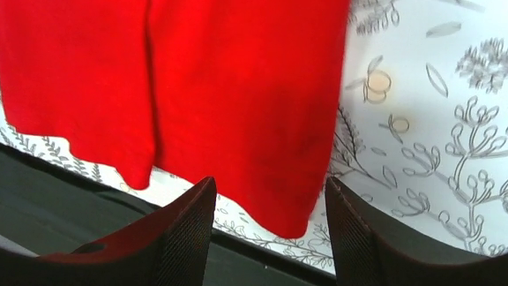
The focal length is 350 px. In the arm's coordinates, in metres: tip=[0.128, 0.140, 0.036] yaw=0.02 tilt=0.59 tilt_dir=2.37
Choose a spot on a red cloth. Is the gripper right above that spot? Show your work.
Red cloth: pixel (238, 78)
Going straight down, the gripper lands at: (291, 158)
Error right in the picture: about -0.027 m
Error up in the picture: about 0.038 m
Picture right, in the arm's axes = (cos(yaw), sin(yaw)) = (cos(0.02), sin(0.02)) = (1.000, 0.020)
Picture up, in the arm's axes = (-sin(yaw), cos(yaw)) = (-0.020, 1.000)
Move = error right * picture right + error up * picture up = -0.027 * (1.000, 0.020) + 0.038 * (-0.020, 1.000) = (-0.028, 0.037) m
Target = tip + move = (0.128, 0.140) + (-0.028, 0.037) = (0.100, 0.177) m
Distance to move = sqrt((-0.028)^2 + 0.037^2) = 0.046 m
Lined up (within 0.02 m)? 0.046 >= 0.02, so no
